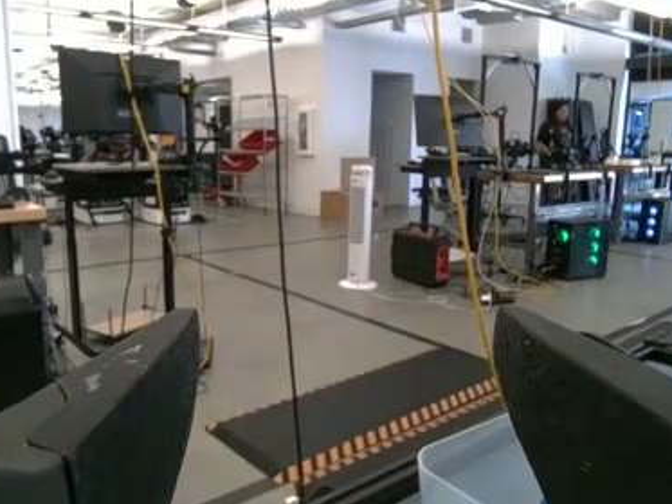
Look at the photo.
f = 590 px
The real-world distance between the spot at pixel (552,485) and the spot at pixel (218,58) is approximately 5.76 meters.
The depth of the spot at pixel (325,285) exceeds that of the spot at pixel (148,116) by 1.53 meters.
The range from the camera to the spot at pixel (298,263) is 4.73 meters.
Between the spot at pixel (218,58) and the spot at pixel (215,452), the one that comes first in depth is the spot at pixel (215,452).
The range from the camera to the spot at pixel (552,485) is 0.09 meters.
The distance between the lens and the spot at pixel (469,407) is 2.42 meters.
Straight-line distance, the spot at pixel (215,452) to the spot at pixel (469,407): 1.04 meters.
